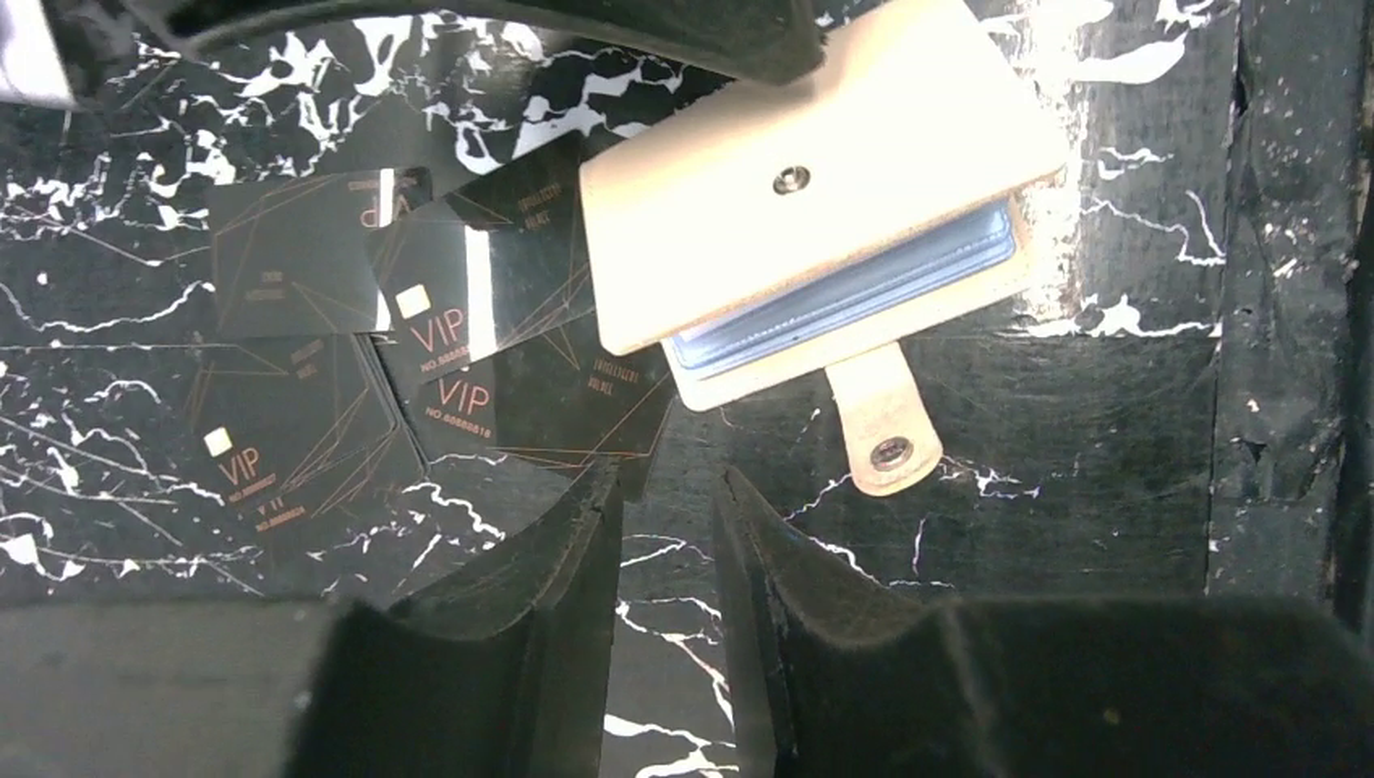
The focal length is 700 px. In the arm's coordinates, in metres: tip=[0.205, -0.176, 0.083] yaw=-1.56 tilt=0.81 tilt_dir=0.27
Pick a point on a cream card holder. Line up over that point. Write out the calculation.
Cream card holder: at (809, 227)
Spot straight below the gripper: (724, 432)
Offset right in the picture ≈ 0.029 m
Offset up in the picture ≈ 0.053 m
Picture right, in the arm's axes = (cos(yaw), sin(yaw)) = (cos(-1.56), sin(-1.56)) = (0.011, -1.000)
Picture up, in the arm's axes = (-sin(yaw), cos(yaw)) = (1.000, 0.011)
Move = offset right × picture right + offset up × picture up = 0.029 × (0.011, -1.000) + 0.053 × (1.000, 0.011) = (0.053, -0.028) m
Goal = tip + move = (0.205, -0.176) + (0.053, -0.028) = (0.258, -0.204) m
Length of the move = √(0.053² + (-0.028)²) = 0.060 m
Lined up before moving (within 0.02 m)? 0.060 ≥ 0.02, so no
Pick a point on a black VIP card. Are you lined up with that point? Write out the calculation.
Black VIP card: at (294, 226)
Spot straight below the gripper: (724, 432)
Offset right in the picture ≈ -0.155 m
Offset up in the picture ≈ 0.068 m
Picture right, in the arm's axes = (cos(yaw), sin(yaw)) = (cos(-1.56), sin(-1.56)) = (0.011, -1.000)
Picture up, in the arm's axes = (-sin(yaw), cos(yaw)) = (1.000, 0.011)
Move = offset right × picture right + offset up × picture up = -0.155 × (0.011, -1.000) + 0.068 × (1.000, 0.011) = (0.066, 0.156) m
Goal = tip + move = (0.205, -0.176) + (0.066, 0.156) = (0.271, -0.020) m
Length of the move = √(0.066² + 0.156²) = 0.169 m
Lined up (within 0.02 m)? 0.169 ≥ 0.02, so no
